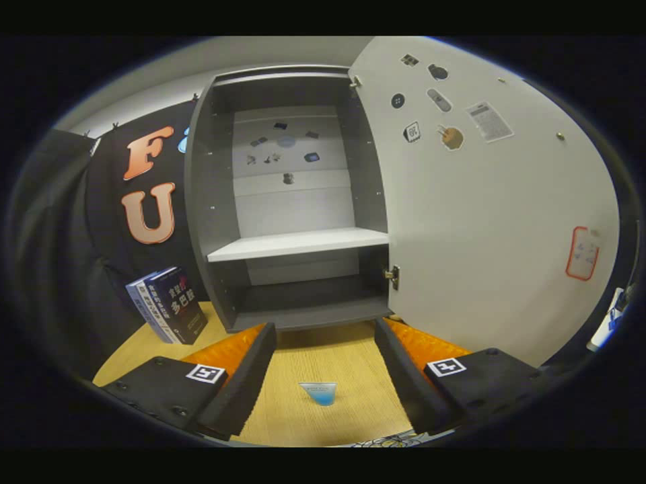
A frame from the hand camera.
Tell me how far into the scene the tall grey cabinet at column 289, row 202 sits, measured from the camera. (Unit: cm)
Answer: 67.0 cm, roughly.
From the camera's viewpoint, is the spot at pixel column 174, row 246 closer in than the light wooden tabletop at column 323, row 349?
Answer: no
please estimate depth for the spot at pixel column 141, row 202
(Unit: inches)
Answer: 27.8 in, roughly.
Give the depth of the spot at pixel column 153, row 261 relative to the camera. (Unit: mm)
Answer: Roughly 767 mm from the viewpoint.
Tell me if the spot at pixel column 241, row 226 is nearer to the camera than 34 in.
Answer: yes
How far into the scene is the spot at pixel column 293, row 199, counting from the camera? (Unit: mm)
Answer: 671 mm from the camera.
